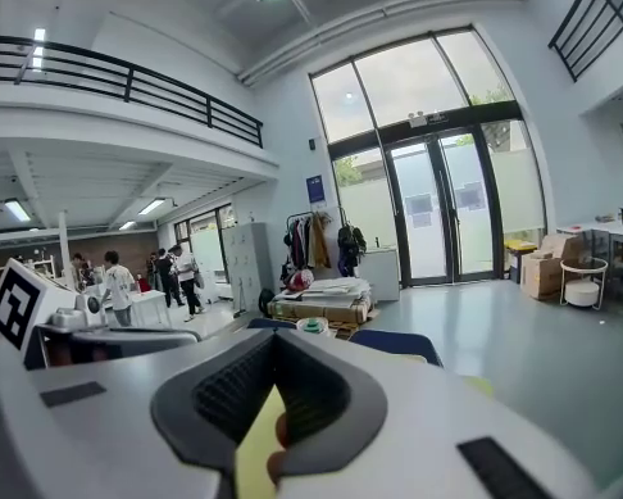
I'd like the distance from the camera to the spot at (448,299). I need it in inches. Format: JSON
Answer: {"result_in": 99.1}
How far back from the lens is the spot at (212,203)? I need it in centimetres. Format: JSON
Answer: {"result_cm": 475.6}
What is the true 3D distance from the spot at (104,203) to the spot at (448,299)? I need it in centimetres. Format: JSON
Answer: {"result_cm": 665.5}
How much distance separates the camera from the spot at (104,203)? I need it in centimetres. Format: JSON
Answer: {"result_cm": 273.9}
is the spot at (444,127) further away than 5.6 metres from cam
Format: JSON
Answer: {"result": false}
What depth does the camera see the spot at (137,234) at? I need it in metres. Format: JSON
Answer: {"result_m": 4.973}
